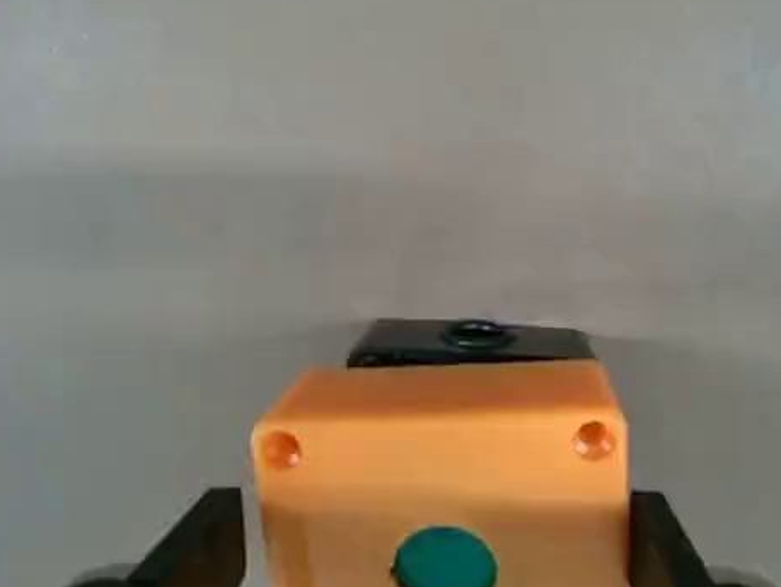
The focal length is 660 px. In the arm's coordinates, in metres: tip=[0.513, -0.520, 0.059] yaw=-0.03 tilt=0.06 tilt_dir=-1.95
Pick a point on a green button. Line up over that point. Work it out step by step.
Green button: at (444, 567)
Where the gripper would land: (440, 500)
Error right in the image ≈ 0.003 m
Error up in the image ≈ -0.002 m
Image right, in the arm's axes = (cos(yaw), sin(yaw)) = (cos(-0.03), sin(-0.03)) = (1.000, -0.030)
Image up, in the arm's axes = (-sin(yaw), cos(yaw)) = (0.030, 1.000)
Move = error right × image right + error up × image up = 0.003 × (1.000, -0.030) + (-0.002) × (0.030, 1.000) = (0.003, -0.002) m
New position = tip + move = (0.513, -0.520) + (0.003, -0.002) = (0.516, -0.522) m
Distance to move = √(0.003² + (-0.002)²) = 0.004 m
Already lined up (within 0.02 m)? 0.004 < 0.02, so yes
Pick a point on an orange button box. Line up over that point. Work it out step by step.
Orange button box: at (444, 523)
Where the gripper would land: (440, 500)
Error right in the image ≈ 0.004 m
Error up in the image ≈ 0.007 m (as if seen from straight overhead; perspective puts the point's pixel below the landing spot)
Image right, in the arm's axes = (cos(yaw), sin(yaw)) = (cos(-0.03), sin(-0.03)) = (1.000, -0.030)
Image up, in the arm's axes = (-sin(yaw), cos(yaw)) = (0.030, 1.000)
Move = error right × image right + error up × image up = 0.004 × (1.000, -0.030) + 0.007 × (0.030, 1.000) = (0.004, 0.007) m
New position = tip + move = (0.513, -0.520) + (0.004, 0.007) = (0.517, -0.513) m
Distance to move = √(0.004² + 0.007²) = 0.008 m
Already lined up (within 0.02 m)? 0.008 < 0.02, so yes
